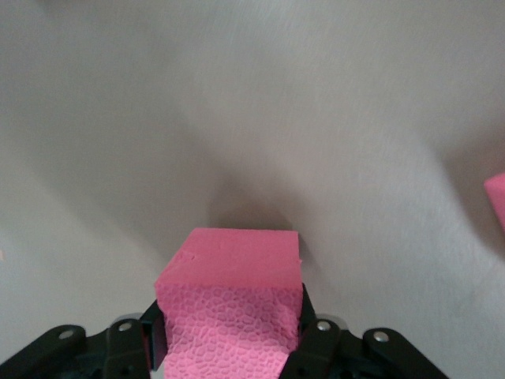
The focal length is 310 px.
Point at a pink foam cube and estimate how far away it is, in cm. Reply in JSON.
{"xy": [230, 292], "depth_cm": 11.6}
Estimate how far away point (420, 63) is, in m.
0.145
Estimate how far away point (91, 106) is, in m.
0.177
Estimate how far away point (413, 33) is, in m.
0.142
